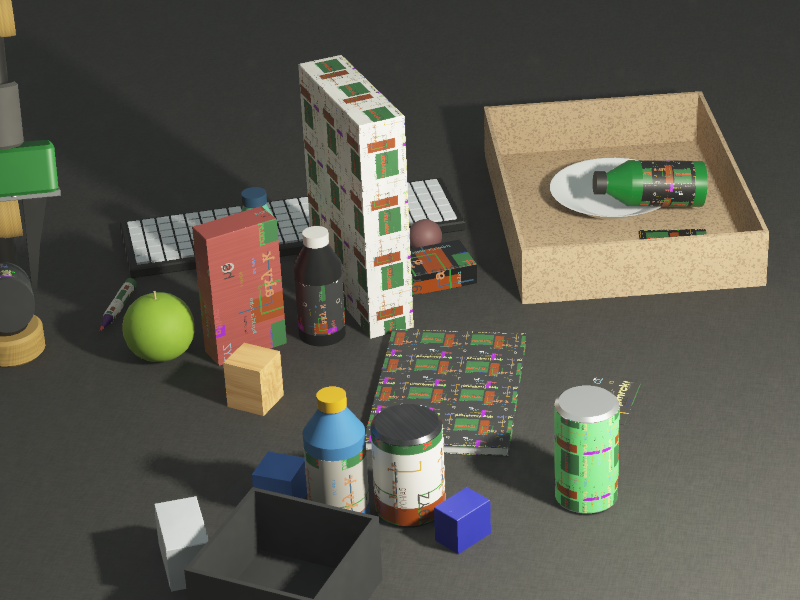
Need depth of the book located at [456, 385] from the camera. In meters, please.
2.35

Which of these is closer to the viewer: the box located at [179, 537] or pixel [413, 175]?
box located at [179, 537]

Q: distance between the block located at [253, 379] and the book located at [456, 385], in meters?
0.23

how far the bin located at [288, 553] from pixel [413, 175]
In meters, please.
0.84

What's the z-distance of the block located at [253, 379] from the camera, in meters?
2.32

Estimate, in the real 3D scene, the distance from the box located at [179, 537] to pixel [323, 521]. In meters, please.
0.14

